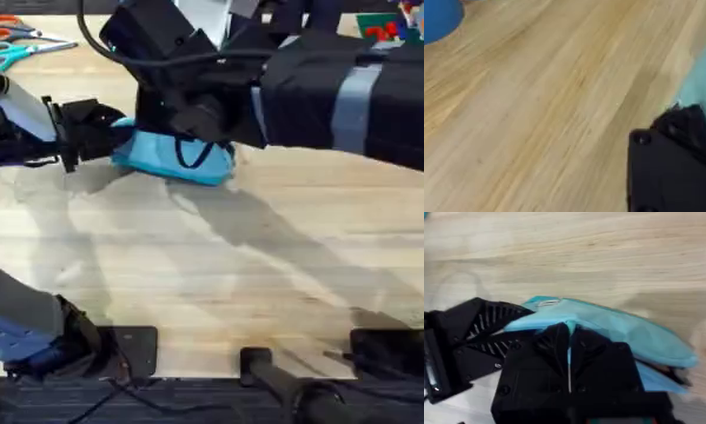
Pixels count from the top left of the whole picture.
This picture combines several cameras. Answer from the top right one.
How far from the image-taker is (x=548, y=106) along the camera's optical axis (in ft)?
1.023

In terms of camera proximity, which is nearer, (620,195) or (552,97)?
(620,195)

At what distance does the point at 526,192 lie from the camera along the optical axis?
271 mm

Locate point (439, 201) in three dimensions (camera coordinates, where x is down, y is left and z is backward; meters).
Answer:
(0.064, 0.085, -0.279)

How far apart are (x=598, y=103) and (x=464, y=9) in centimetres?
18.9

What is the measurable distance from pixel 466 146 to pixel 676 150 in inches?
7.58

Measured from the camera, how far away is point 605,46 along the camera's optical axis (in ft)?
1.125

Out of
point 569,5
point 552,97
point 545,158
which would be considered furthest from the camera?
point 569,5

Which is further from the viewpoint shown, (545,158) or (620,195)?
(545,158)

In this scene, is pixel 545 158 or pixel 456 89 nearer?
pixel 545 158

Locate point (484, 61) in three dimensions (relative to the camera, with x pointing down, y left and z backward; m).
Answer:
(-0.040, 0.071, -0.354)

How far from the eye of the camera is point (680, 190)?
13.3cm

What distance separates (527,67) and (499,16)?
3.17 inches

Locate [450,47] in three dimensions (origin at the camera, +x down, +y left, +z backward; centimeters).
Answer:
(-5.5, 10.5, -37.2)

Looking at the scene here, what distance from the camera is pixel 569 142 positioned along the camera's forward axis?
289 millimetres

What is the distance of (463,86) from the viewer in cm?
33.9

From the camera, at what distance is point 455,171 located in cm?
29.1

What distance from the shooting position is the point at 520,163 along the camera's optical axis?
0.285 meters

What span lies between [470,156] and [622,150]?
11.3 centimetres

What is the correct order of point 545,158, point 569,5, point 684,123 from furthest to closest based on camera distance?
point 569,5
point 545,158
point 684,123

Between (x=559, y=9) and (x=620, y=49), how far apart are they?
0.276 ft

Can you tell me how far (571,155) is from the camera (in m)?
0.282
